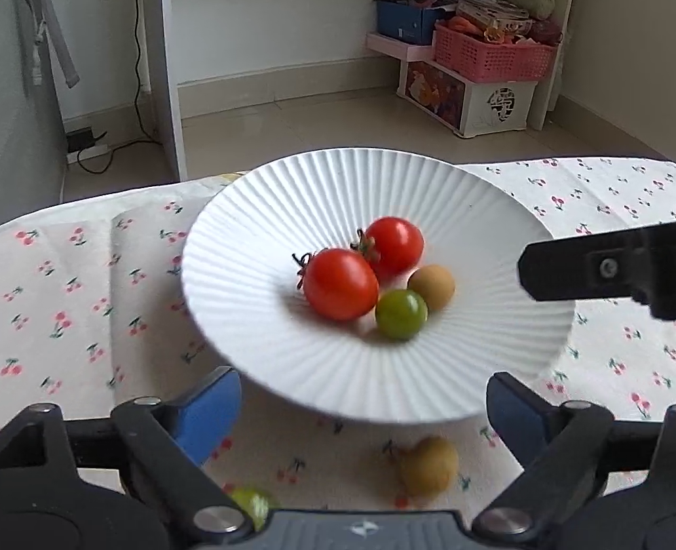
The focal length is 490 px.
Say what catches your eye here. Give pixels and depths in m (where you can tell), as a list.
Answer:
- green tomato (252, 503)
- white ribbed plate (274, 342): 0.224 m

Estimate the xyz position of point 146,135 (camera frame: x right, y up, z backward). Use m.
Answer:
(-0.465, 0.333, -1.082)

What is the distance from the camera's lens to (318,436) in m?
0.222

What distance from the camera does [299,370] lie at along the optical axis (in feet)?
0.691

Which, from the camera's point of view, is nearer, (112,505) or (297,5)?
(112,505)

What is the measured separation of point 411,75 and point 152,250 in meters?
1.176

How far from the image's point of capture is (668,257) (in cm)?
9.6

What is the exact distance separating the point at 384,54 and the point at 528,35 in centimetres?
45.5

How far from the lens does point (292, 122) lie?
120.6cm

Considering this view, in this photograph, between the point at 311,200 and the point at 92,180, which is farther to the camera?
the point at 92,180

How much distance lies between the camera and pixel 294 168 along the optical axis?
12.34 inches

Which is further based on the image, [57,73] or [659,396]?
[57,73]

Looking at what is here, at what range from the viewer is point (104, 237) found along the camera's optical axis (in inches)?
12.47

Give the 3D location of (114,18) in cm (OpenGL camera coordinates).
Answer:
(-51.8, 57.7, -91.8)

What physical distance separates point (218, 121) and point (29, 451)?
1217 mm

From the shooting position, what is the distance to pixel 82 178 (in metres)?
0.955

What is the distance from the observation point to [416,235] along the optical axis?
0.912 ft

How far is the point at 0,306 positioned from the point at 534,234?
34.6cm
